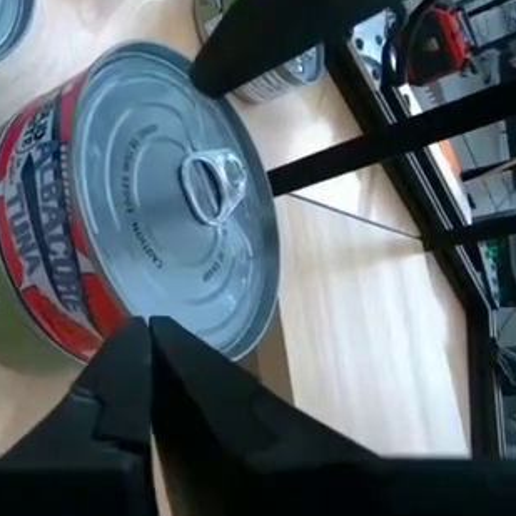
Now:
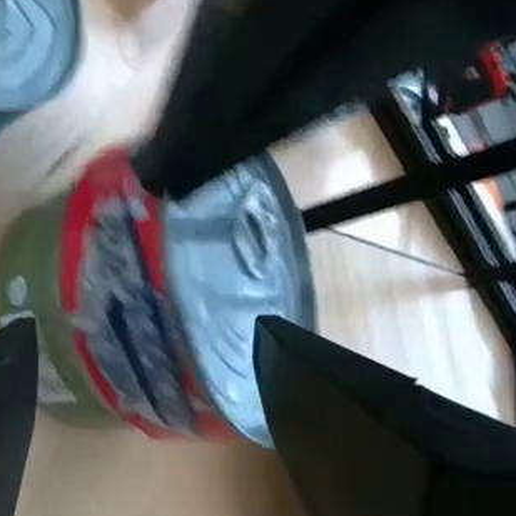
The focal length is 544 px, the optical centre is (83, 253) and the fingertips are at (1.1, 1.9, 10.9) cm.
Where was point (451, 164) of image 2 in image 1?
[408, 123]
